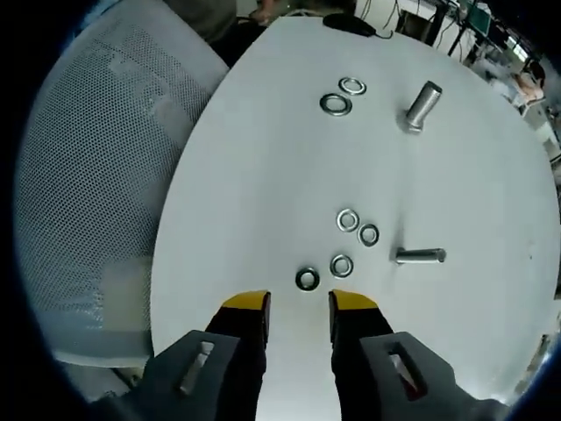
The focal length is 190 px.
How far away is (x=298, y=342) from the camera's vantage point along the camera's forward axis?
0.13 meters

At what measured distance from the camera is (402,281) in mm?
132

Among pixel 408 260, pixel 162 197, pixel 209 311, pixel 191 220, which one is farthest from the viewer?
pixel 162 197

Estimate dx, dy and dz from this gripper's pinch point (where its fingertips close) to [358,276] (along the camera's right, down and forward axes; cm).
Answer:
(4.1, -0.1, 0.9)

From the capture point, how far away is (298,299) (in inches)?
5.39

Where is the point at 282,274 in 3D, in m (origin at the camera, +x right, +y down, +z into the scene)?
(-0.009, 0.052, 0.142)

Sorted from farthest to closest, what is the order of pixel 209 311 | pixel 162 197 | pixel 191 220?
pixel 162 197 > pixel 191 220 > pixel 209 311

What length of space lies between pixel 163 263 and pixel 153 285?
0.03 meters

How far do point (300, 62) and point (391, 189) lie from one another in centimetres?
21.1

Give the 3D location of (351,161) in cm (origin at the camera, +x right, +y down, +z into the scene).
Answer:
(5.3, -4.4, 16.0)

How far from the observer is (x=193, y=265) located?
14.9 centimetres

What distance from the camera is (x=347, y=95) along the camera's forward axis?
179mm

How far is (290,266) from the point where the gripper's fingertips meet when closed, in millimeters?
23

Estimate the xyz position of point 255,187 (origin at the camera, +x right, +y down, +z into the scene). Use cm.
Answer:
(-3.4, -2.0, 16.1)

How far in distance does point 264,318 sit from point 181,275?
0.12 m

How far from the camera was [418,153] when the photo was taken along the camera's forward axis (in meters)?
0.16

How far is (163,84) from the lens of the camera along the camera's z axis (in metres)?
0.15

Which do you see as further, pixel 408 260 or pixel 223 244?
pixel 223 244

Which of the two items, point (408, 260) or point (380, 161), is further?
point (380, 161)

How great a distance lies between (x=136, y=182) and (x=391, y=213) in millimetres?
280

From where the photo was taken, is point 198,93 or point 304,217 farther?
point 198,93

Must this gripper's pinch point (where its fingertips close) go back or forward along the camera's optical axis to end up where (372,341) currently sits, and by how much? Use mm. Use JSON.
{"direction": "back", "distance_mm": 74}

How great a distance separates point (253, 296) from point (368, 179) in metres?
0.13

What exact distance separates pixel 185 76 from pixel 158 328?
1.037 ft

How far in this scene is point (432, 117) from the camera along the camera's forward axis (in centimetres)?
16.7

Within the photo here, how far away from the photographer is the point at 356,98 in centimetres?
17.8

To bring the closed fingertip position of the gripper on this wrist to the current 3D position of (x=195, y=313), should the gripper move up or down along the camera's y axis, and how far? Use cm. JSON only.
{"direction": "down", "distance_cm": 4.4}
